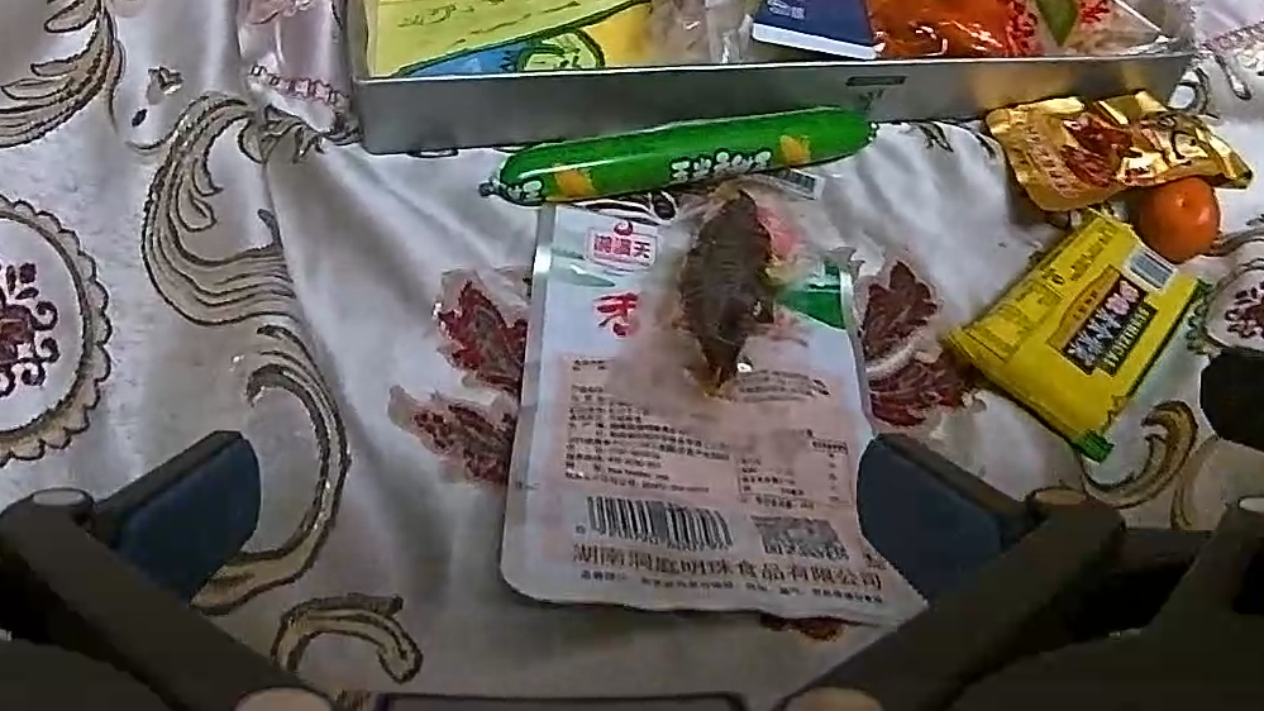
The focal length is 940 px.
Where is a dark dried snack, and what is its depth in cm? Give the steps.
Position in the image: (699, 425)
Edge pixels: (521, 380), (863, 408)
Size in the image = √((863 − 521)² + (408 − 380)²) = 343 px
True size ≈ 9.2 cm
Depth = focal length × true size / size in the image = 940 × 9.2 / 343 = 25.2 cm
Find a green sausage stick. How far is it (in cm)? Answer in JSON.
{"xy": [686, 153], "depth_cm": 30.1}
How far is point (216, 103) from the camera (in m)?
0.272
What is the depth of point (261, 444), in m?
0.200
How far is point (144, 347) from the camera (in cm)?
21.5
